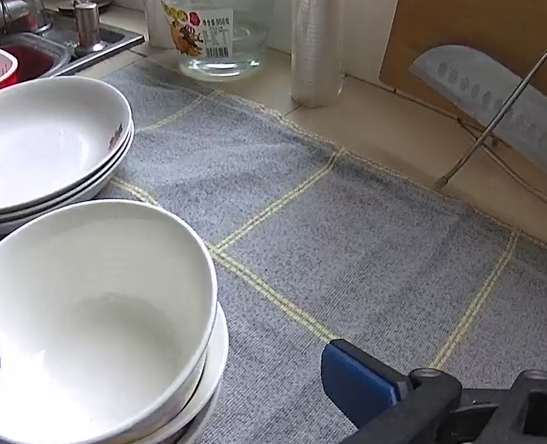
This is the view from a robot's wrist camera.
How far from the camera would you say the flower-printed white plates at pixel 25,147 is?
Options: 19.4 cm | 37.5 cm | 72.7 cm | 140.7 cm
37.5 cm
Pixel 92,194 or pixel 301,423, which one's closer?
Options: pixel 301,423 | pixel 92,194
pixel 301,423
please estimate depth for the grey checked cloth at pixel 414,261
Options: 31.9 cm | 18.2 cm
31.9 cm
